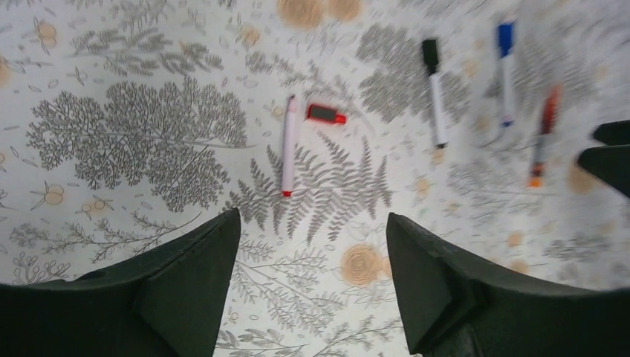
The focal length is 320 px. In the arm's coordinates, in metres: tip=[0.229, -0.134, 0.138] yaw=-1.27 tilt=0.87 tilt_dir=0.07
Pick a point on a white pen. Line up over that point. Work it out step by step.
White pen: pixel (292, 111)
Going straight down, the gripper lands at: (273, 198)
Error right in the image ~ 0.014 m
Error up in the image ~ 0.073 m
Image right, in the arm's axes = (cos(yaw), sin(yaw)) = (cos(-1.27), sin(-1.27)) = (0.296, -0.955)
Image up, in the arm's axes = (-sin(yaw), cos(yaw)) = (0.955, 0.296)
Move = error right * image right + error up * image up = 0.014 * (0.296, -0.955) + 0.073 * (0.955, 0.296) = (0.074, 0.008) m
Target = tip + move = (0.229, -0.134) + (0.074, 0.008) = (0.303, -0.126) m
Length of the move = sqrt(0.074**2 + 0.008**2) = 0.074 m
Lined up before moving (within 0.02 m)? 0.074 >= 0.02, so no
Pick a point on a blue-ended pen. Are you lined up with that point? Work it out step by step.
Blue-ended pen: pixel (506, 27)
Going straight down, the gripper lands at: (273, 198)
Error right in the image ~ 0.233 m
Error up in the image ~ 0.168 m
Image right, in the arm's axes = (cos(yaw), sin(yaw)) = (cos(-1.27), sin(-1.27)) = (0.296, -0.955)
Image up, in the arm's axes = (-sin(yaw), cos(yaw)) = (0.955, 0.296)
Move = error right * image right + error up * image up = 0.233 * (0.296, -0.955) + 0.168 * (0.955, 0.296) = (0.229, -0.173) m
Target = tip + move = (0.229, -0.134) + (0.229, -0.173) = (0.458, -0.307) m
Length of the move = sqrt(0.229**2 + (-0.173)**2) = 0.287 m
Lined up (within 0.02 m)? 0.287 >= 0.02, so no
